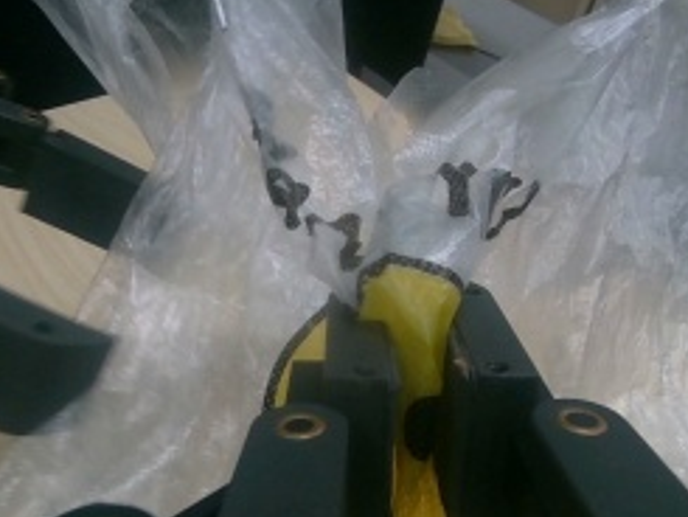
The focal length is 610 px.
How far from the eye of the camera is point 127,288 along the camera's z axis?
0.537ft

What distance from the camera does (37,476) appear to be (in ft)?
0.406

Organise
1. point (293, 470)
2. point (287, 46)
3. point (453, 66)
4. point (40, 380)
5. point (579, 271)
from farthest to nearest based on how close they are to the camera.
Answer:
point (453, 66)
point (579, 271)
point (287, 46)
point (40, 380)
point (293, 470)

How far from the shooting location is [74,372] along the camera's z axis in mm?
84

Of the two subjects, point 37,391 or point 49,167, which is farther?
point 49,167

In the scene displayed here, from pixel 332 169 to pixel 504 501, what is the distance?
0.190 ft

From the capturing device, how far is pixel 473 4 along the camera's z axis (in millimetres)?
2169

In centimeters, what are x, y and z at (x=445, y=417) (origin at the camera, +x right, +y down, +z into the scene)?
(1.4, 2.2, 8.2)

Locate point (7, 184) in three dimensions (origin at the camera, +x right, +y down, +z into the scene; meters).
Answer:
(-0.087, -0.019, 0.158)

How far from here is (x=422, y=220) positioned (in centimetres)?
9.9

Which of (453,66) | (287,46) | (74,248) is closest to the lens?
(287,46)

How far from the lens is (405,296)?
0.296 ft

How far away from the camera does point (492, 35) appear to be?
212.7 cm

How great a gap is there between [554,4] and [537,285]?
158.2cm

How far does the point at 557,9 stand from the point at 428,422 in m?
1.652

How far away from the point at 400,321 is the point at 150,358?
0.077m

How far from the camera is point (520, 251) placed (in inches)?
5.97

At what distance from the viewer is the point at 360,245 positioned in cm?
9.3

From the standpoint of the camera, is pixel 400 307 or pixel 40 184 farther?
pixel 40 184

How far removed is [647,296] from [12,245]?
0.360 metres

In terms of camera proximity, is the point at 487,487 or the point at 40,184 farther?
the point at 40,184

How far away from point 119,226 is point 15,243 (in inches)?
9.98

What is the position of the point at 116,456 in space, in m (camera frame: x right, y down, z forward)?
(-0.048, 0.042, 0.128)
